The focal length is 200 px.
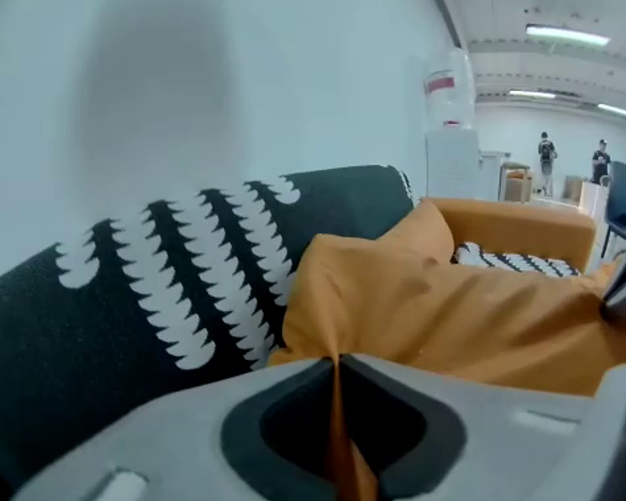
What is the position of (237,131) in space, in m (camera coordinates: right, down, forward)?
(-0.118, -0.184, 0.280)

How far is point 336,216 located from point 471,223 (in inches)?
17.24

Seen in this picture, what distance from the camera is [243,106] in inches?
10.80

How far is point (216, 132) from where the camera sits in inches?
10.18

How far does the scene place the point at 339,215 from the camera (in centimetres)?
34.7

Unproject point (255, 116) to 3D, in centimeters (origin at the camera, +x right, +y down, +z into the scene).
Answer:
(-9.8, -21.8, 29.2)

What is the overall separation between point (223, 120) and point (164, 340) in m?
0.295

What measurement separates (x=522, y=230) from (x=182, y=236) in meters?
0.732

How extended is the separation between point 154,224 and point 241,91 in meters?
0.241

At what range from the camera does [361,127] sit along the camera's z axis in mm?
492

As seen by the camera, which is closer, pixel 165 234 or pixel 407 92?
pixel 165 234

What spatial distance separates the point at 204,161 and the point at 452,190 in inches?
44.98

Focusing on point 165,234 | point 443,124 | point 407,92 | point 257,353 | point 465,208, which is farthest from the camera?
point 443,124

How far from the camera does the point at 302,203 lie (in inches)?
11.98

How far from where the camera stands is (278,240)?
0.266 meters

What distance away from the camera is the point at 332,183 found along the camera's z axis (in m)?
0.365

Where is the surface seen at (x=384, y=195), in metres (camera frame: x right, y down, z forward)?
(0.173, -0.137, 0.463)

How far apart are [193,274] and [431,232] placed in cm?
45.8

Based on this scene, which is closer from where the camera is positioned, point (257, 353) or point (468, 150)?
point (257, 353)

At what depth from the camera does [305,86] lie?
1.131 feet

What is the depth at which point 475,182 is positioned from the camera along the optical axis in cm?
81.3

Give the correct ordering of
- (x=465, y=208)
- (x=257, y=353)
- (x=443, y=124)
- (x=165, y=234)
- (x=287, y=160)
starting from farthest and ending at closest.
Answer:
(x=443, y=124)
(x=465, y=208)
(x=287, y=160)
(x=257, y=353)
(x=165, y=234)

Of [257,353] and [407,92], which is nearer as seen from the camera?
[257,353]
